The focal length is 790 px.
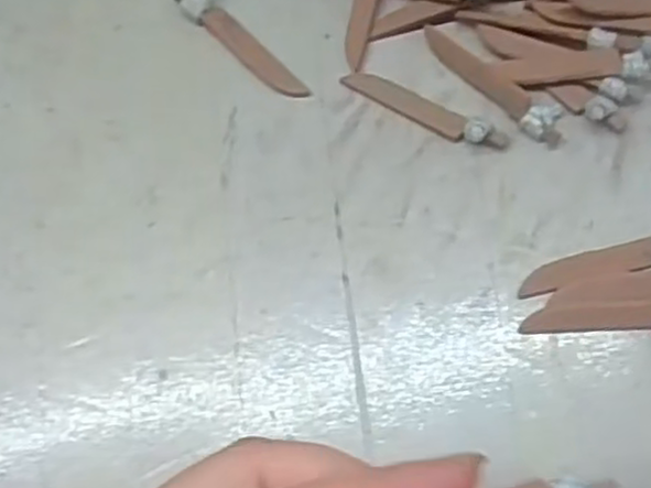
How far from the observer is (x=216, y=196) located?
0.269 metres

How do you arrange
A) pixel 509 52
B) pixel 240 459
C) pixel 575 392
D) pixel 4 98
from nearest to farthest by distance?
1. pixel 240 459
2. pixel 575 392
3. pixel 509 52
4. pixel 4 98

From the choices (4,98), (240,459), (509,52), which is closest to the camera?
(240,459)

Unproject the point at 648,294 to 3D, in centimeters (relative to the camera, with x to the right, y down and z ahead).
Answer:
(9.9, 1.6, 23.2)

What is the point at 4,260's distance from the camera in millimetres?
273

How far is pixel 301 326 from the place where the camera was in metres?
0.252

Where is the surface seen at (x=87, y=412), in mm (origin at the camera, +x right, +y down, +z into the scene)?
(-70, 51, 256)

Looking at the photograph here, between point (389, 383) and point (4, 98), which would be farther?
point (4, 98)

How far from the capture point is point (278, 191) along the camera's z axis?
0.266 meters

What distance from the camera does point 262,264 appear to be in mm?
260

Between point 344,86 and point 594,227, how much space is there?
3.79 inches

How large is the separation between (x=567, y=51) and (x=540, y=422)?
12.0 centimetres

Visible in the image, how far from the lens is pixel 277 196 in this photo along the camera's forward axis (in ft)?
0.871

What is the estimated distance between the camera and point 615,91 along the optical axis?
24.6cm

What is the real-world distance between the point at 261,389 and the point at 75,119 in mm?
113

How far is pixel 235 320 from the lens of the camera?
25.6 centimetres

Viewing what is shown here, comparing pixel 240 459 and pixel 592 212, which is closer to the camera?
pixel 240 459

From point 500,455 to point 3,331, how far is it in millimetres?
158

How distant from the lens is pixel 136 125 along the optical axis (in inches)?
11.00

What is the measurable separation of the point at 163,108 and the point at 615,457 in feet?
0.606

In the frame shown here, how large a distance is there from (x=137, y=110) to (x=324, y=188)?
7.0cm

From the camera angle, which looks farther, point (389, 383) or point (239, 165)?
point (239, 165)

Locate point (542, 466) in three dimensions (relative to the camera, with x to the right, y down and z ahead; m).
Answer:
(0.064, 0.066, 0.229)
